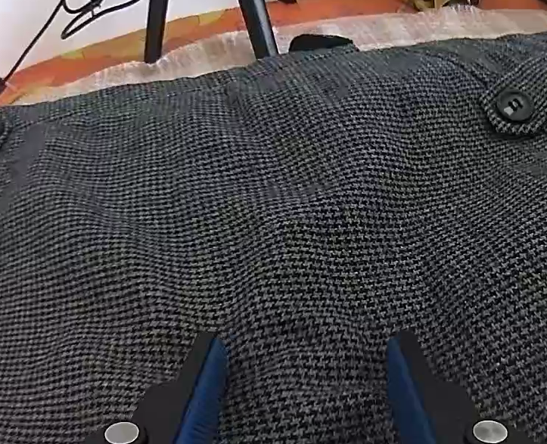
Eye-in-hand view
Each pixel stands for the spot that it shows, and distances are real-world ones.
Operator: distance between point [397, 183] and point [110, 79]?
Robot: Approx. 23.0 cm.
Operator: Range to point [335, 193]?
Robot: Approx. 15.9 cm.
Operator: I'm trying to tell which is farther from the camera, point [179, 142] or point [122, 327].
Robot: Point [179, 142].
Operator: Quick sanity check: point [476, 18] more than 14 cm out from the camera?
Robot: Yes.
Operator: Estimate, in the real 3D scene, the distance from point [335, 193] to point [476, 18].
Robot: Approx. 25.3 cm.
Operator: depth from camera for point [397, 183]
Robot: Approx. 15.9 cm.
